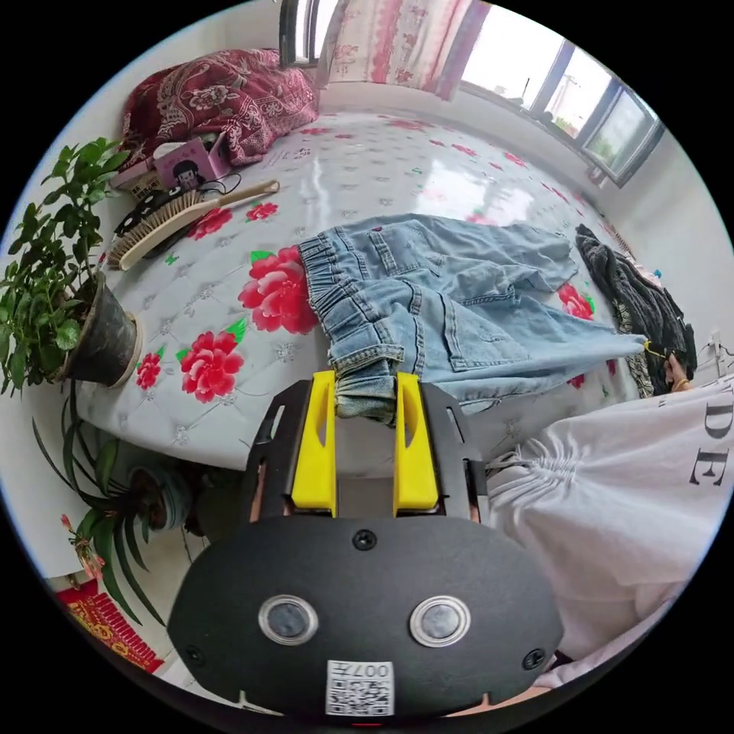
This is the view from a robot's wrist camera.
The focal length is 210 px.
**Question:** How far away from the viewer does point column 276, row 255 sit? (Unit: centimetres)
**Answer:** It's 36.0 cm away.

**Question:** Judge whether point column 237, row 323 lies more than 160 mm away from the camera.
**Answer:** yes

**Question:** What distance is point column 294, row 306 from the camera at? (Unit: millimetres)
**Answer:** Around 336 mm.

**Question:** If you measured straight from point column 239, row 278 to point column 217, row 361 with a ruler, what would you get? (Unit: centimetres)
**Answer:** About 16.4 cm apart.

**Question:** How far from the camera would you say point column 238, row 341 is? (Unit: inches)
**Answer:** The camera is 12.3 in from point column 238, row 341.

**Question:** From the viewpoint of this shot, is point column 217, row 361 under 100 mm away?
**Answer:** no

